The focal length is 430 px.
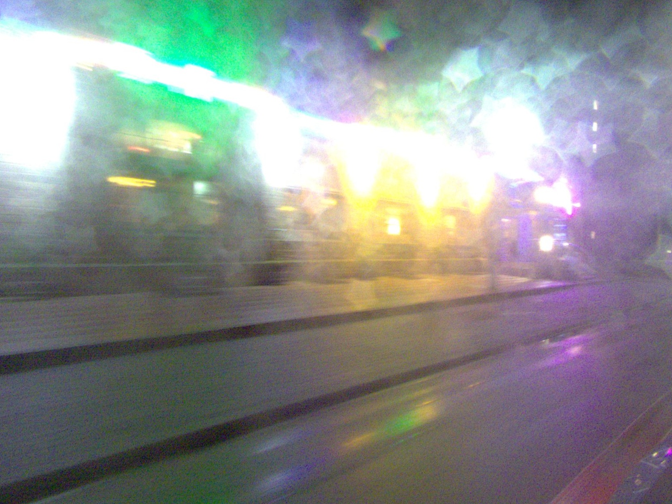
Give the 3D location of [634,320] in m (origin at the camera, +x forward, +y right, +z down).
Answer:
(10.35, 6.78, 1.50)

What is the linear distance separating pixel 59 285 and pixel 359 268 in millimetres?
8884

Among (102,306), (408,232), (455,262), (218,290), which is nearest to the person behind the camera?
(102,306)

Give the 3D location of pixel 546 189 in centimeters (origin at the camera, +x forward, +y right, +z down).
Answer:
(1849, 868, -250)

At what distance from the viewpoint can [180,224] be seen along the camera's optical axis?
1001 cm

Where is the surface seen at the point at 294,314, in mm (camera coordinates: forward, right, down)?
(7772, -752, 1085)

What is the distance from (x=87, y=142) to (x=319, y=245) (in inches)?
274

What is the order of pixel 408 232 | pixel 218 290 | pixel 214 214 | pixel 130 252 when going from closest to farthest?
pixel 130 252, pixel 218 290, pixel 214 214, pixel 408 232

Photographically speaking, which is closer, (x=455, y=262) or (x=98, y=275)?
(x=98, y=275)

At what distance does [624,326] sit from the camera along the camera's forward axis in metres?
9.38

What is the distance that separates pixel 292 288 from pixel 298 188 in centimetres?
324

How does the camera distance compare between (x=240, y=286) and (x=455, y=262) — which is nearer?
(x=240, y=286)

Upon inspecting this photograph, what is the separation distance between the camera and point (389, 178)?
1606 cm

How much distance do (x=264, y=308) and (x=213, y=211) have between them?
12.3 ft

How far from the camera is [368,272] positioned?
14.1m

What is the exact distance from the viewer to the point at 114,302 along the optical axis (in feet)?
25.7

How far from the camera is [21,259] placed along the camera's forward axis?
750 cm

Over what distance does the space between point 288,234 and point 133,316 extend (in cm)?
636

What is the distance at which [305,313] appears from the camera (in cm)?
786

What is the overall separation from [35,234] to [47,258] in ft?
1.92

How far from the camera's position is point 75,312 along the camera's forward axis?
664cm

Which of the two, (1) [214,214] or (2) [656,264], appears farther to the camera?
(2) [656,264]

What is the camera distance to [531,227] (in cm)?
2268
